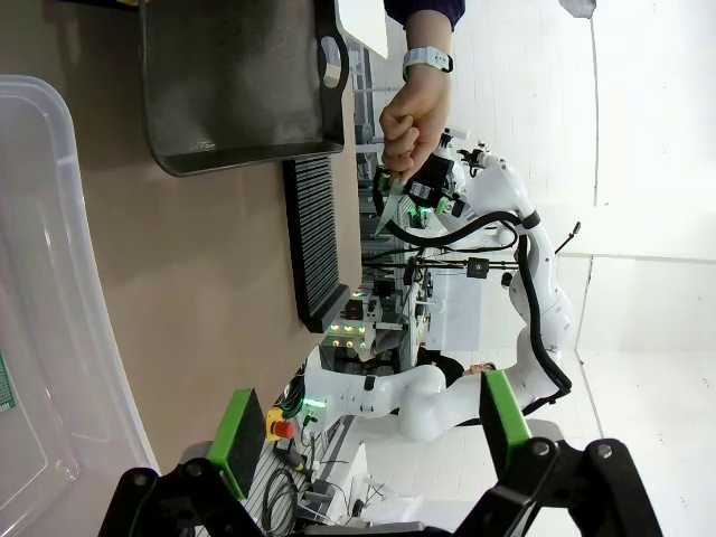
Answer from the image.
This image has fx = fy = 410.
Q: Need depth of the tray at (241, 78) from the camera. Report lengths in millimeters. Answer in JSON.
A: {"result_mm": 454}
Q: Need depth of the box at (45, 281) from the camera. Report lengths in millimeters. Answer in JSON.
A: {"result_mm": 218}
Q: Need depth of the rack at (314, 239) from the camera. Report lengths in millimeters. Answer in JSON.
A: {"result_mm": 763}
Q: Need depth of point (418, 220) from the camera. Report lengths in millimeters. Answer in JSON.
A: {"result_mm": 2850}
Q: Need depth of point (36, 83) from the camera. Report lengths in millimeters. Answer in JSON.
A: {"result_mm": 147}
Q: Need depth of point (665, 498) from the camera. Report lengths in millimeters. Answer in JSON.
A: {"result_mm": 2430}
